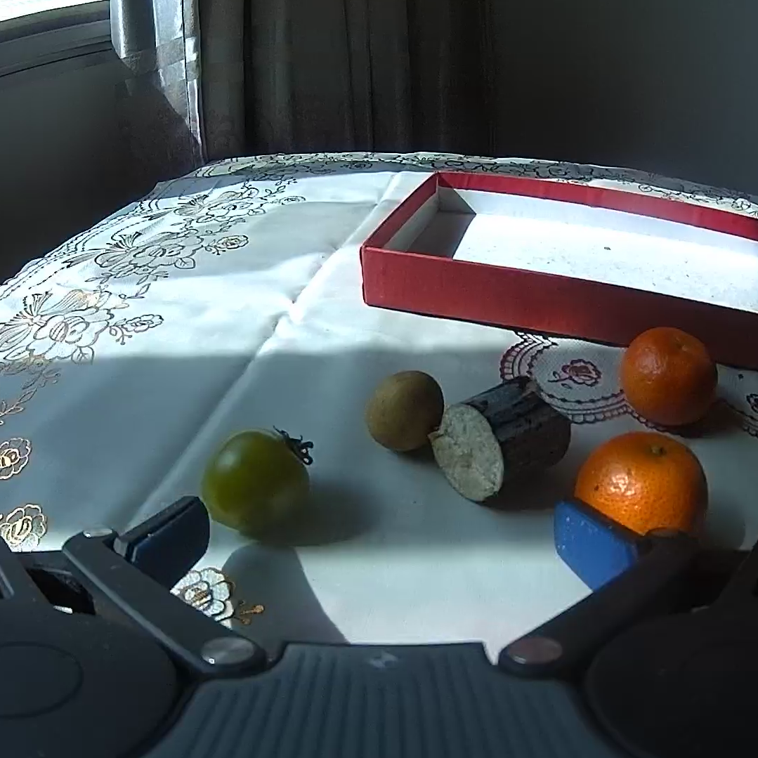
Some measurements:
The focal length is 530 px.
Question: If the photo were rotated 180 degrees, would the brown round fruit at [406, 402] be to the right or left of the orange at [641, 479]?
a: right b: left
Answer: a

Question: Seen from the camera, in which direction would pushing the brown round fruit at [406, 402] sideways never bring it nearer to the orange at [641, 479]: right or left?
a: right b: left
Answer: b

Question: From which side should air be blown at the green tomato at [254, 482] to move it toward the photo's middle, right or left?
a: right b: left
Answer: b

